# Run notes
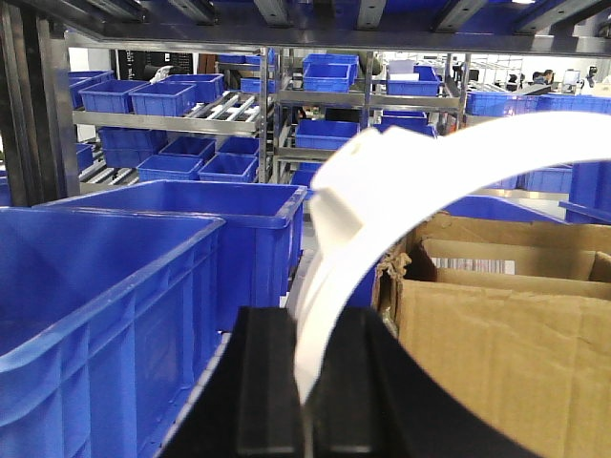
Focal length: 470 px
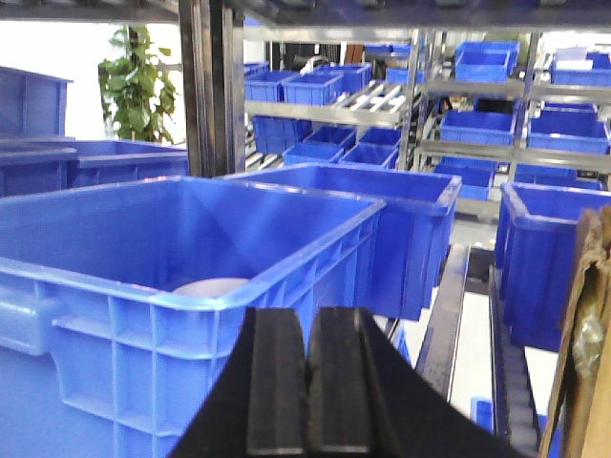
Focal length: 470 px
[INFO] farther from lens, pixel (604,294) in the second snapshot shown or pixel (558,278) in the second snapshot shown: pixel (558,278) in the second snapshot shown
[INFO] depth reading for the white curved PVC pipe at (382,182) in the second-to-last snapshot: 92 millimetres
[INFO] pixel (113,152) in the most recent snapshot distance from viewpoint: 1062 millimetres
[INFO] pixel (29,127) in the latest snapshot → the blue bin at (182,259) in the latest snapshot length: 743 millimetres
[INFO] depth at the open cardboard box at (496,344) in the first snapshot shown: 311 millimetres
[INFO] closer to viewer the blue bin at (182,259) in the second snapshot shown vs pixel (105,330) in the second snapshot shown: pixel (105,330) in the second snapshot shown
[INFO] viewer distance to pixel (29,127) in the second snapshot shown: 1148 millimetres
